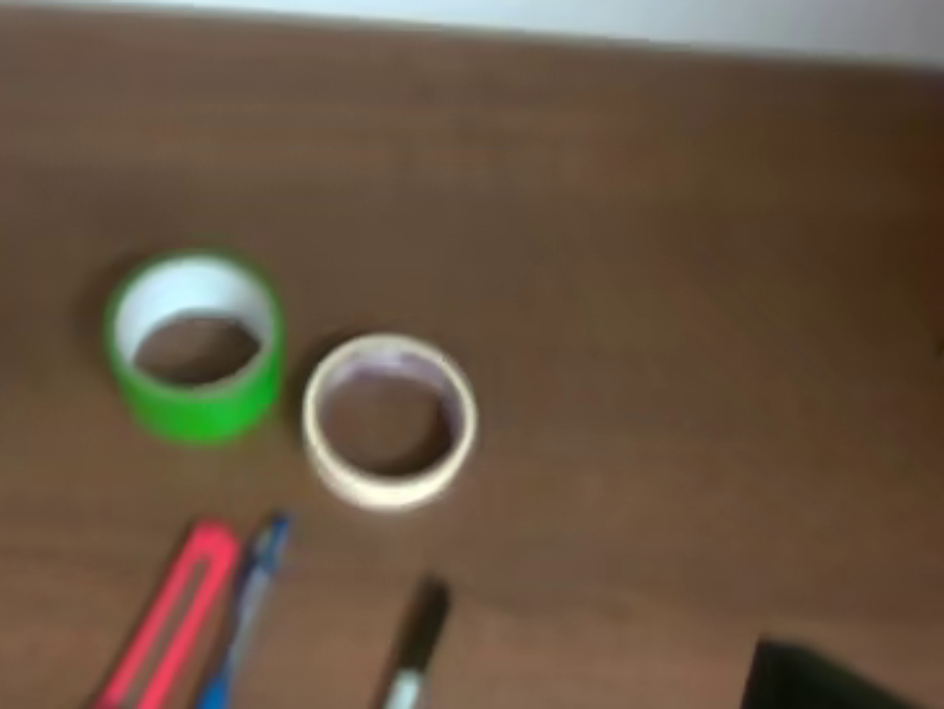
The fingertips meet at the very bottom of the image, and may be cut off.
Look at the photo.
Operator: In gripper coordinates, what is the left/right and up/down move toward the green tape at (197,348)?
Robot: It's 9.1 centimeters left and 11.8 centimeters down in the gripper's frame.
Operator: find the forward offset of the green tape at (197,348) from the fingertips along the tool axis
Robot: Looks like 37.2 centimeters.
